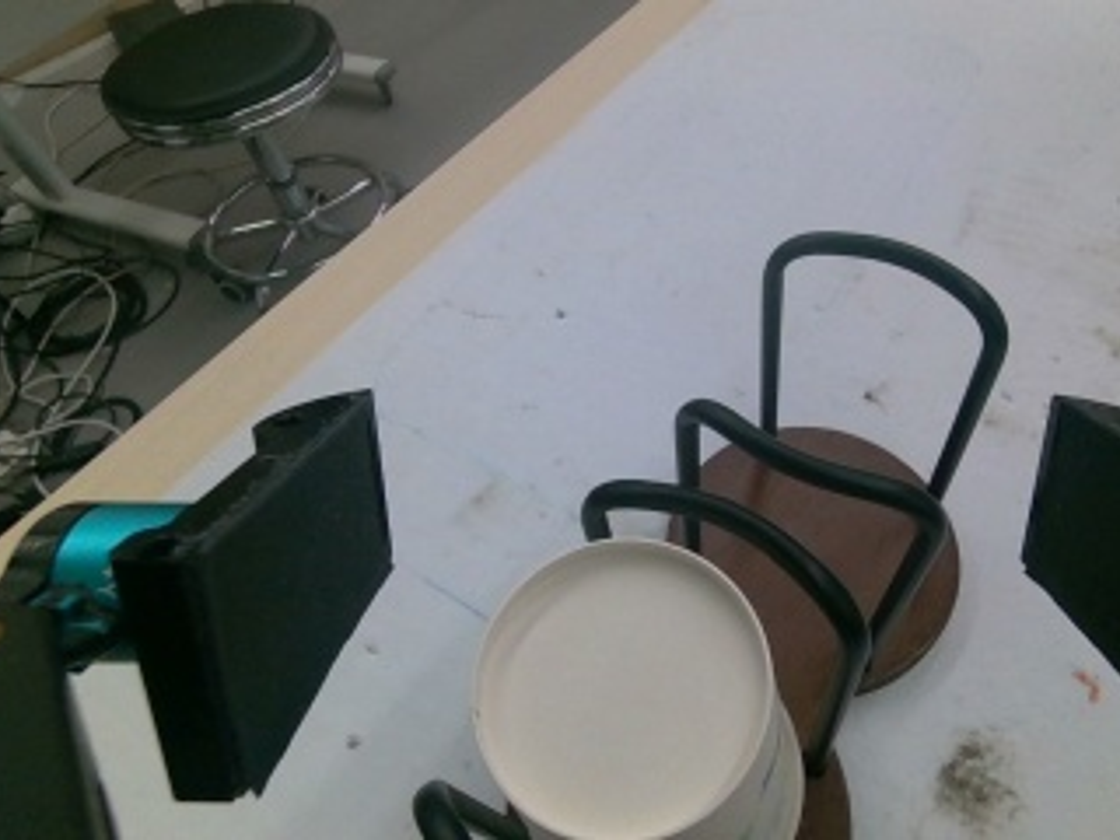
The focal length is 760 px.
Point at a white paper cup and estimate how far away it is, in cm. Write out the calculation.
Position in the image: (631, 701)
Edge pixels: (474, 689), (775, 689)
Apparent size = 775 - 474 = 301 px
Physical size ≈ 5.4 cm
Depth = focal length * physical size / apparent size = 760 * 5.4 / 301 = 13.6 cm
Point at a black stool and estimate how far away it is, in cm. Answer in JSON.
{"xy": [225, 71], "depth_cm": 98.3}
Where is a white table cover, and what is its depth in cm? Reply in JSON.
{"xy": [1020, 159], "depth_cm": 42.1}
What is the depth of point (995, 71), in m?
0.47
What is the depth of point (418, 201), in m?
0.48
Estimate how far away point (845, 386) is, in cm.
34.0
